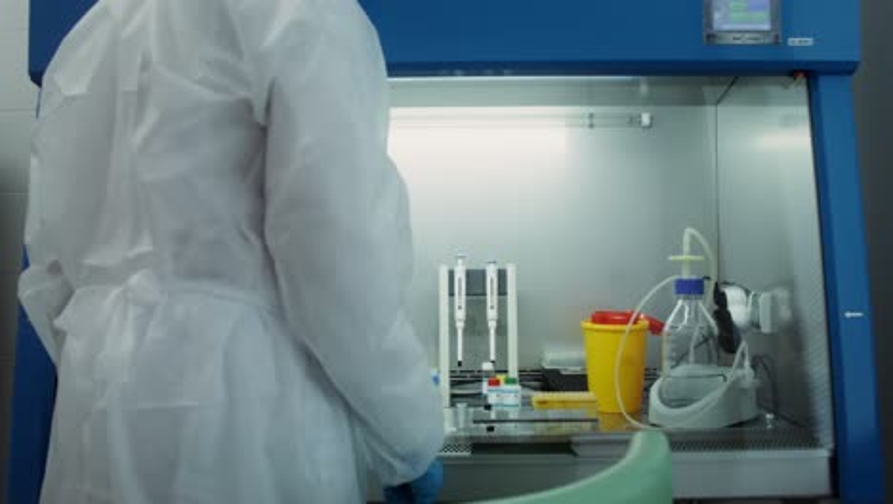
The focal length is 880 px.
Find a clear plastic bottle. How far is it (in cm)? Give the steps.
Location: (689, 348)
Opposite edges: (685, 405), (693, 279)
Size in pixels = √((693 - 685)² + (405 - 279)²) = 126 px
True size ≈ 24.0 cm
Depth = focal length · true size / size in pixels = 880 · 24.0 / 126 = 167.6 cm
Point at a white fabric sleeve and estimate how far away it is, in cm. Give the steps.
Location: (346, 247)
Opposite edges: (300, 29), (399, 480)
Size in pixels = √((399 - 300)² + (480 - 29)²) = 462 px
True size ≈ 60.2 cm
Depth = focal length · true size / size in pixels = 880 · 60.2 / 462 = 114.7 cm
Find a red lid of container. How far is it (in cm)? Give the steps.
Location: (624, 319)
Opposite edges: (592, 315), (663, 325)
Size in pixels = √((663 - 592)² + (325 - 315)²) = 72 px
True size ≈ 13.8 cm
Depth = focal length · true size / size in pixels = 880 · 13.8 / 72 = 168.7 cm
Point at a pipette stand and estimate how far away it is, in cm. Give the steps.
Location: (476, 293)
Opposite edges: (443, 405), (508, 264)
Size in pixels = √((508 - 443)² + (405 - 264)²) = 155 px
True size ≈ 32.8 cm
Depth = focal length · true size / size in pixels = 880 · 32.8 / 155 = 186.2 cm
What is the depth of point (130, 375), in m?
1.131
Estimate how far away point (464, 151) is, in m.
1.973
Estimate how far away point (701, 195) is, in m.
1.963
